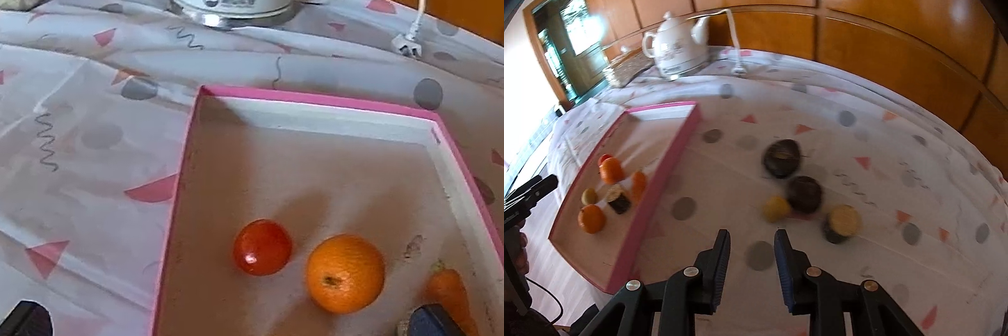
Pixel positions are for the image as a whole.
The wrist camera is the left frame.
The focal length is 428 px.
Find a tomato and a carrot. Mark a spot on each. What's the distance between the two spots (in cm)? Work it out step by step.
Tomato: pixel (263, 247), depth ≈ 21.1 cm
Carrot: pixel (449, 292), depth ≈ 19.9 cm
Offset across the image ≈ 10.3 cm
Depth offset = 21.1 - 19.9 = 1.2 cm
Total distance = √(offset across the image² + depth offset²) = √(10.3² + 1.2²) = 10.4 cm
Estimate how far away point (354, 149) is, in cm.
30.7
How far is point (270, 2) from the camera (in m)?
0.45
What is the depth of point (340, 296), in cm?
19.0
